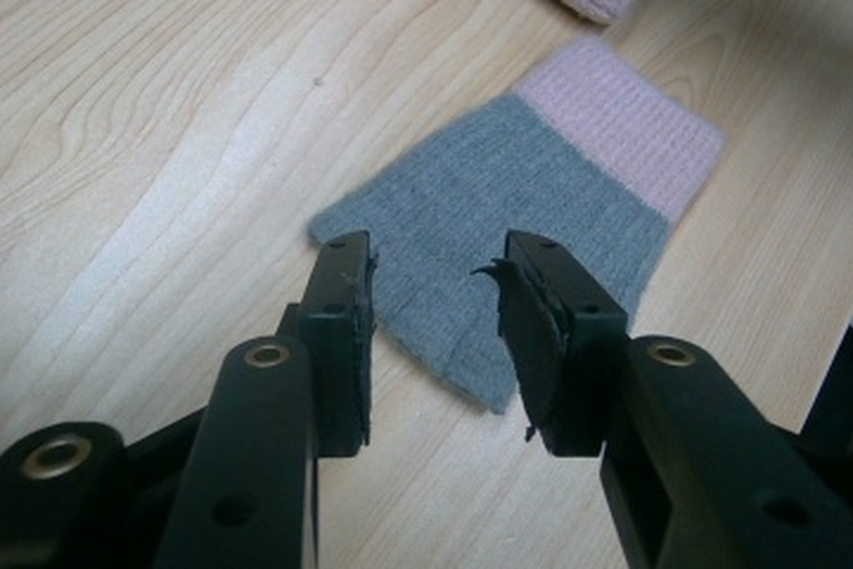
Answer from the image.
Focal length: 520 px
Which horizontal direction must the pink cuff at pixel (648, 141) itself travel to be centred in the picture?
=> left
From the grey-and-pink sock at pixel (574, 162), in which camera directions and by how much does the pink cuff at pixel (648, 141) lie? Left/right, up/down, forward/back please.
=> 3.3 cm right, then 1.1 cm up, then 0.6 cm forward
